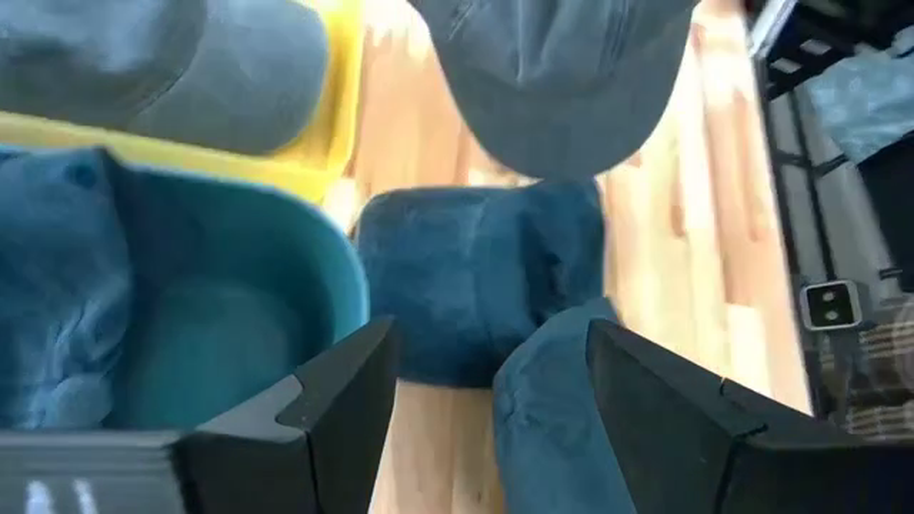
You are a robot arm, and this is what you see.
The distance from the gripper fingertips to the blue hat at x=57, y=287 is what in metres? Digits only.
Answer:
0.148
